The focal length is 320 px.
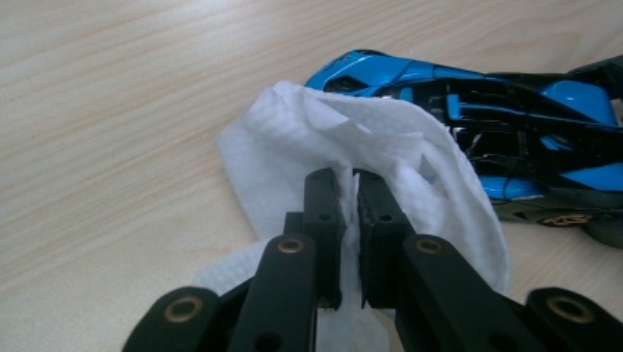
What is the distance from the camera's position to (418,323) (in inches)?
2.53

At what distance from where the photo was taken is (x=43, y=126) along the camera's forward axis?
0.139m

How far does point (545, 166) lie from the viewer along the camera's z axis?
0.399 ft

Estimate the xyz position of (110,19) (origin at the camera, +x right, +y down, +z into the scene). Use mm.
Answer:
(-105, -82, 166)

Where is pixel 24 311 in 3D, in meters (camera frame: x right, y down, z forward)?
(-0.101, 0.048, 0.111)

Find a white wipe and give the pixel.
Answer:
(382, 145)

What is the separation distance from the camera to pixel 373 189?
3.52 inches

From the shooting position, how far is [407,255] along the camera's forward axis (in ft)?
0.219

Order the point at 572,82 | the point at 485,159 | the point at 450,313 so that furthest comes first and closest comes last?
the point at 572,82, the point at 485,159, the point at 450,313

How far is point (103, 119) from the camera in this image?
0.143m

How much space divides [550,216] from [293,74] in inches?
5.24

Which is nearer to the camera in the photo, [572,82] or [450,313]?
[450,313]

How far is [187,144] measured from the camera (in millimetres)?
142

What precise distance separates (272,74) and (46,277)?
0.417 feet

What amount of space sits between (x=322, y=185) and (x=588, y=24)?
0.749 feet

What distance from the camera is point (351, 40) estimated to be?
0.580ft

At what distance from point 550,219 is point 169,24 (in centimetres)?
20.6
